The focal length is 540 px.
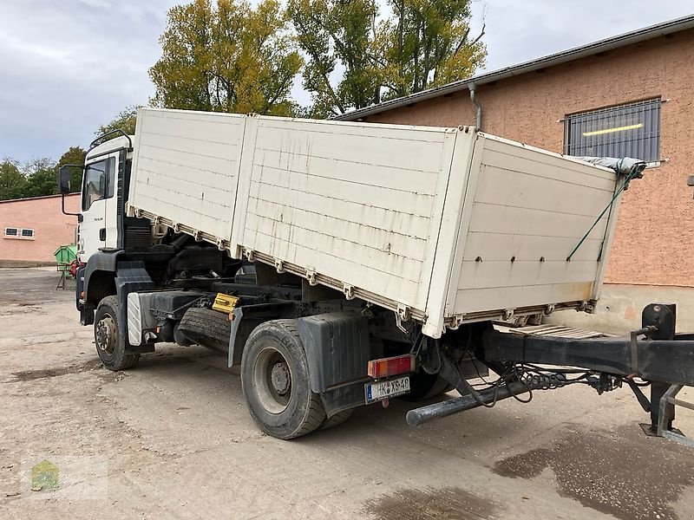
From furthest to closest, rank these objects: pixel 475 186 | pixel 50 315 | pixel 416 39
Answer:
pixel 416 39
pixel 50 315
pixel 475 186

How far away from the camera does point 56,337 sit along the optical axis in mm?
10438

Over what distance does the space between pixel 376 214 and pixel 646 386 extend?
225 centimetres

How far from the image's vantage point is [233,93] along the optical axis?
26406mm

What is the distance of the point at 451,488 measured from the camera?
160 inches

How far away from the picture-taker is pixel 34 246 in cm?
3253

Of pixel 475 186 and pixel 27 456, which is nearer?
pixel 475 186

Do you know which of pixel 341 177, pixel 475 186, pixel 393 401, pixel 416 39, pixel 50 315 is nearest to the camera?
pixel 475 186

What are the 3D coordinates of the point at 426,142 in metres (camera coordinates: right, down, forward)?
(0.55, -0.82, 3.80)

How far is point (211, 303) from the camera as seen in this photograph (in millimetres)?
6535

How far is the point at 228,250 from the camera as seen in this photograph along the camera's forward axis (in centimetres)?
566

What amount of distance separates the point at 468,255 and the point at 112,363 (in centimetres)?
574

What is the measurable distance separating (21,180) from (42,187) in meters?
10.1

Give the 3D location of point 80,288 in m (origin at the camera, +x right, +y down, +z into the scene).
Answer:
(-4.09, 0.43, 8.35)

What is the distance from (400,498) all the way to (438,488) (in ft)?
1.15

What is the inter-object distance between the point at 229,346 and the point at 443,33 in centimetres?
2513

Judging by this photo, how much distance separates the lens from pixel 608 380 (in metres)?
3.87

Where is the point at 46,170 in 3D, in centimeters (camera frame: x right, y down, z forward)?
(-3469, -1036, 6284)

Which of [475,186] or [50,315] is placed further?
[50,315]

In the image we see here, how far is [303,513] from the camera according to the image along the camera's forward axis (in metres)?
3.60

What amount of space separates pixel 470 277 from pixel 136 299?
16.0 feet

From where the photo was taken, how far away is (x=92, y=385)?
6840 mm

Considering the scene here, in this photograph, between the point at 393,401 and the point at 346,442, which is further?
the point at 393,401
